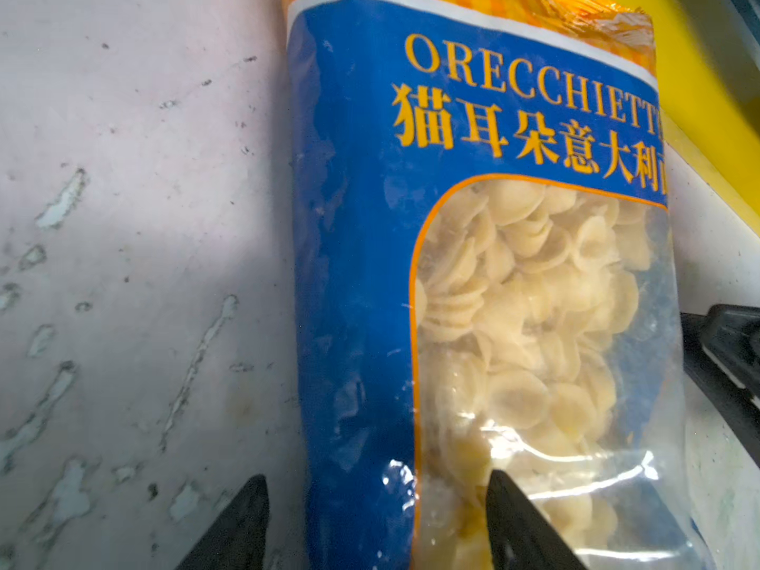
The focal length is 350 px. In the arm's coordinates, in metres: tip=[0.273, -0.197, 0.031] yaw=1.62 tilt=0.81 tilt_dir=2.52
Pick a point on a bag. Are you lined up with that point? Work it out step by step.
Bag: pixel (488, 309)
Where the gripper would land if lowered vertically: (371, 489)
Gap right in the picture ≈ 0.026 m
Gap up in the picture ≈ 0.043 m
Picture right, in the arm's axes = (cos(yaw), sin(yaw)) = (cos(1.62), sin(1.62)) = (-0.049, 0.999)
Picture up, in the arm's axes = (-sin(yaw), cos(yaw)) = (-0.999, -0.049)
Move = gap right * picture right + gap up * picture up = 0.026 * (-0.049, 0.999) + 0.043 * (-0.999, -0.049) = (-0.044, 0.024) m
Target = tip + move = (0.273, -0.197) + (-0.044, 0.024) = (0.229, -0.173) m
Length of the move = sqrt((-0.044)^2 + 0.024^2) = 0.050 m
Lined up (within 0.02 m)? 0.050 >= 0.02, so no
